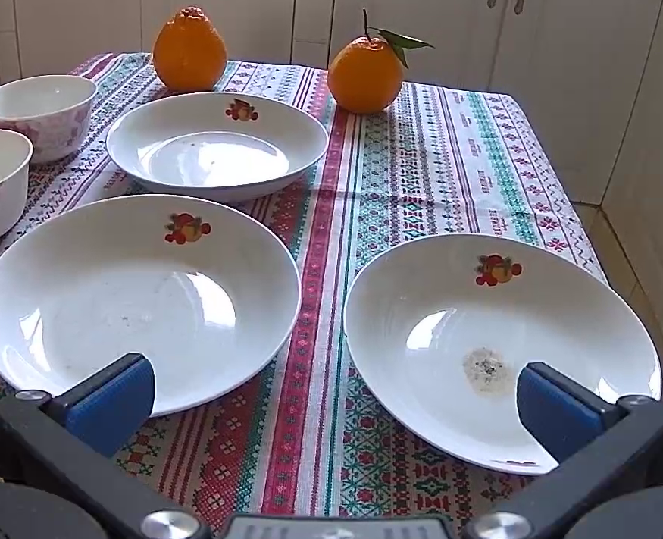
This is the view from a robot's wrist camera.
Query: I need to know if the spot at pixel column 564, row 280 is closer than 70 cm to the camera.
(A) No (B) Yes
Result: (B)
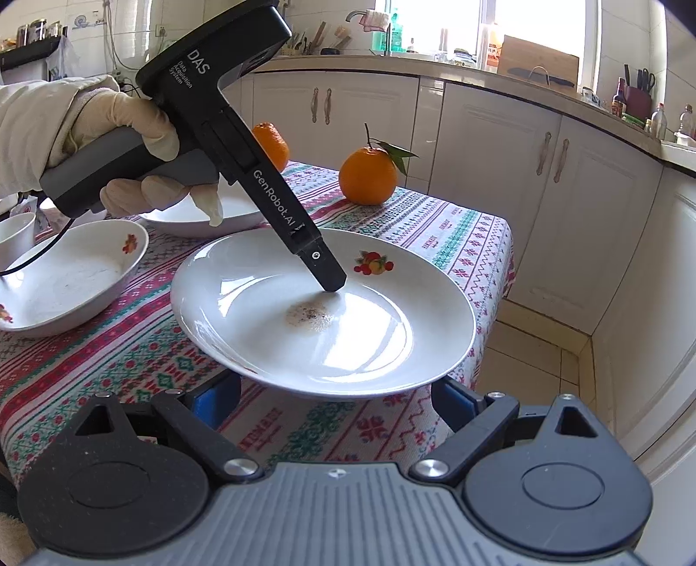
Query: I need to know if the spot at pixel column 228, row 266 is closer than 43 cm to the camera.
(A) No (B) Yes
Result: (B)
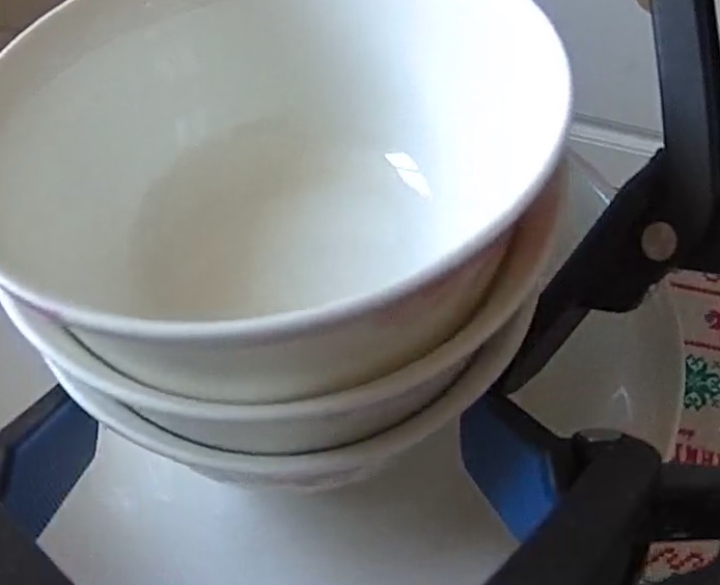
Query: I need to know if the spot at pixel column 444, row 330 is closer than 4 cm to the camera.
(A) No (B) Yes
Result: (A)
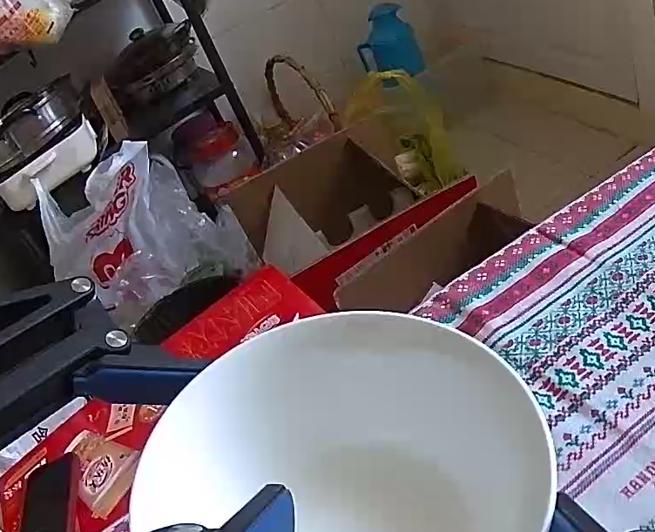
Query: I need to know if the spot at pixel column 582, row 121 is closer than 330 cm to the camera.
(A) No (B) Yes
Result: (B)
